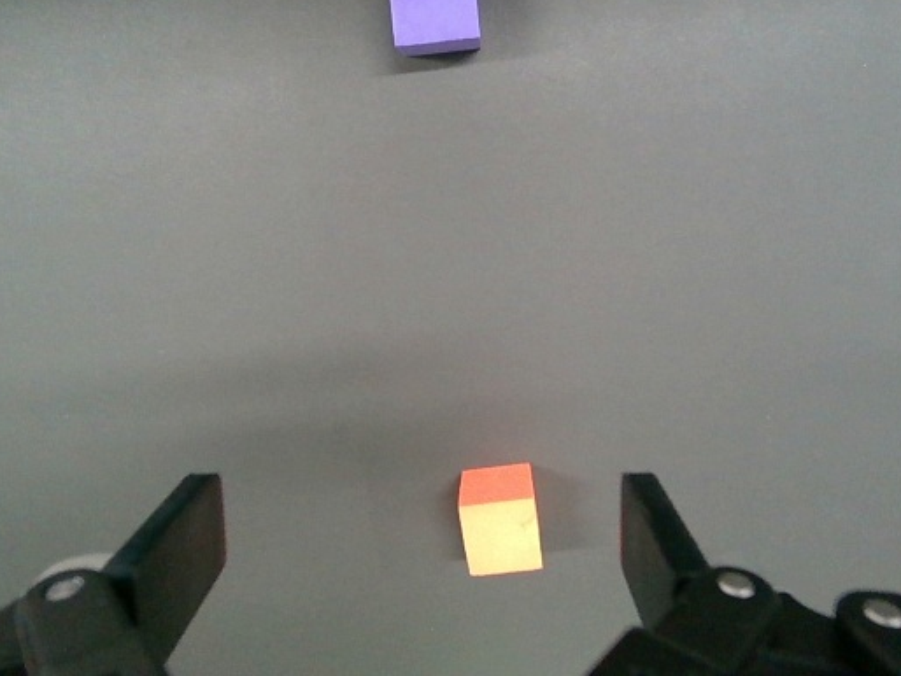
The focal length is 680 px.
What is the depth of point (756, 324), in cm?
56.0
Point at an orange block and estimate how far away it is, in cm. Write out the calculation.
Location: (500, 524)
Endpoints: (492, 466), (505, 573)
Apparent size = √((505 − 492)² + (573 − 466)²) = 108 px
True size ≈ 8.6 cm
Depth = focal length × true size ÷ apparent size = 680 × 8.6 ÷ 108 = 54.1 cm
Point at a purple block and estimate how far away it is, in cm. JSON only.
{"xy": [433, 2], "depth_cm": 48.1}
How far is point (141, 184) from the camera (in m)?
0.57
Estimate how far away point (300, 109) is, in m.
0.55
